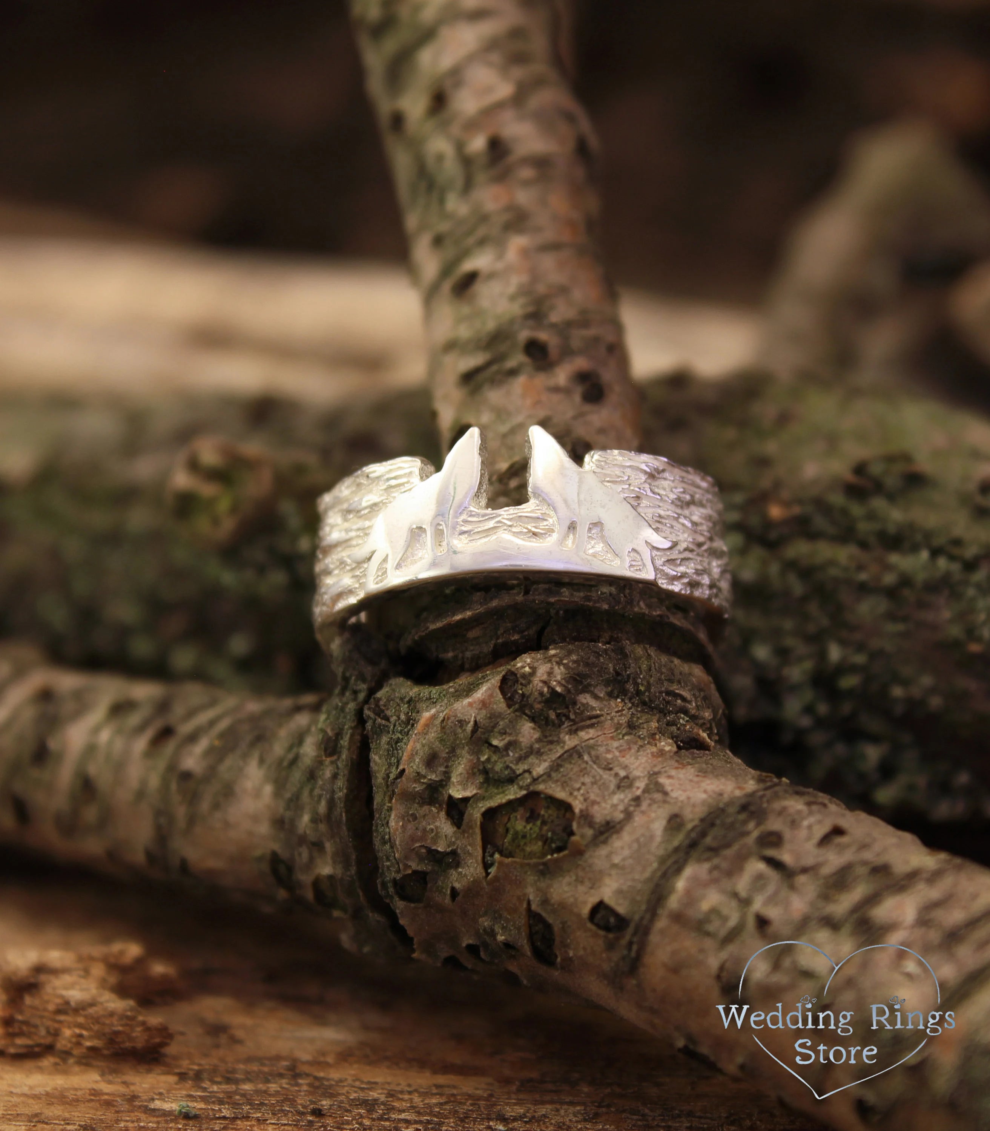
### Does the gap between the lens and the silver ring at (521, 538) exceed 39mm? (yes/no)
yes

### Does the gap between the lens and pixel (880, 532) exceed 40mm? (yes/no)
yes

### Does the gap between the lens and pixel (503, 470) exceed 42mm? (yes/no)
yes

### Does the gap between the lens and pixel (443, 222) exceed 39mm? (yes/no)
yes

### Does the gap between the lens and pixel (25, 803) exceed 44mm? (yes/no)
yes

